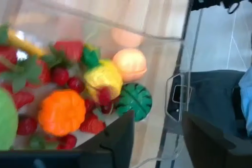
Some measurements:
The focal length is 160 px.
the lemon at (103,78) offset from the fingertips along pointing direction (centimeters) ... 9.6
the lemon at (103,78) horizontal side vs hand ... left
